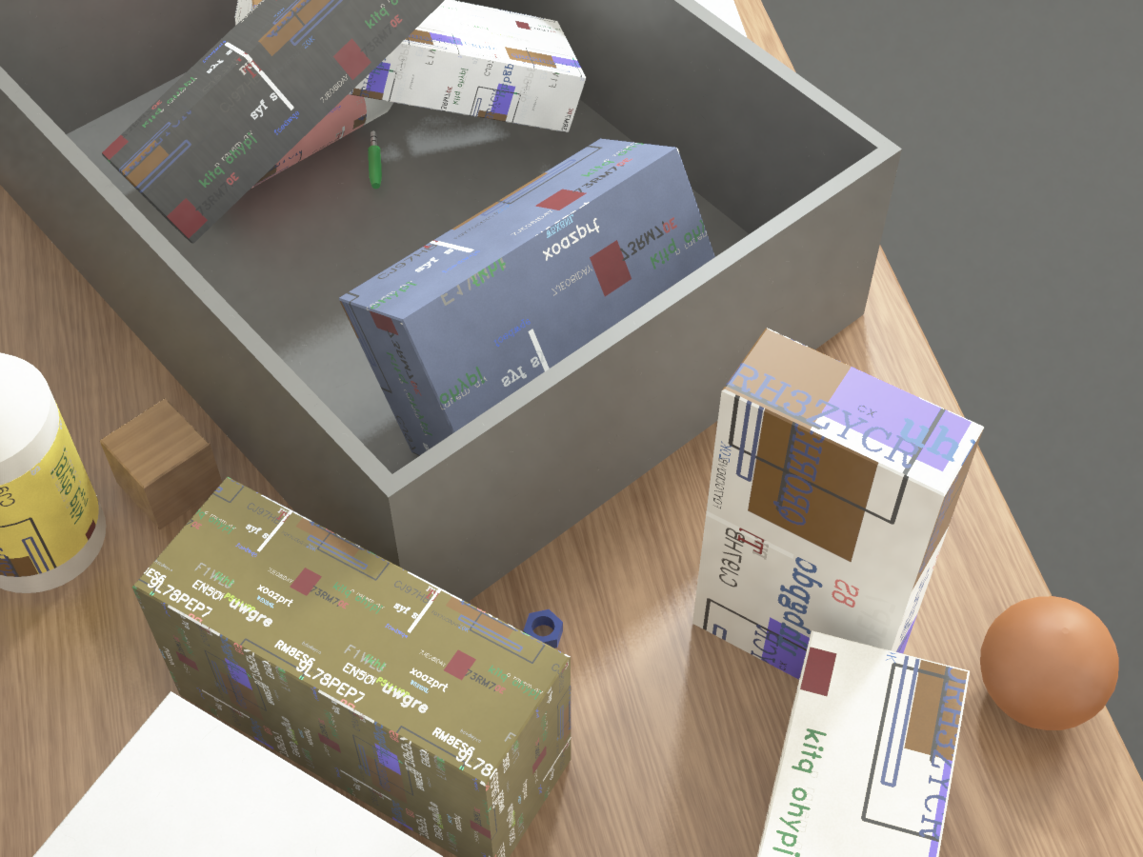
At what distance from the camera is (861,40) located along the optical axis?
2227 mm

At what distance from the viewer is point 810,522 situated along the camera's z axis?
0.619 m

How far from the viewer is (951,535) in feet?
2.495

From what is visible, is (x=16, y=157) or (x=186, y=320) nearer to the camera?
(x=186, y=320)

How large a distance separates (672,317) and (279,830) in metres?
0.273

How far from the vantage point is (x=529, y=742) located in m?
0.613

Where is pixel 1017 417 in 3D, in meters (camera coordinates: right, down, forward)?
(0.518, -0.013, 1.841)

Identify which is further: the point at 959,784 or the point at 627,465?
the point at 627,465

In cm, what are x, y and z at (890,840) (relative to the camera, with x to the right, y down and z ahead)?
(11.9, 15.4, 59.4)

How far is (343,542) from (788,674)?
0.214m

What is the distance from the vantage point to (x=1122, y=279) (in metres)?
1.966

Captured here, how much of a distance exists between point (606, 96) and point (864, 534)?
1.289 ft

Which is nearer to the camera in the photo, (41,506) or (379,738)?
(379,738)

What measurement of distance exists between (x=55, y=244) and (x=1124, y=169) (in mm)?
1593

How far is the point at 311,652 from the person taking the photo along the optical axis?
24.22 inches

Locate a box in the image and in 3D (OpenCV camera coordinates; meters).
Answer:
(823, 505), at (0.096, 0.029, 0.606)

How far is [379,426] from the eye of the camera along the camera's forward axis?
2.606 feet

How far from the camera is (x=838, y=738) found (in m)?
0.618
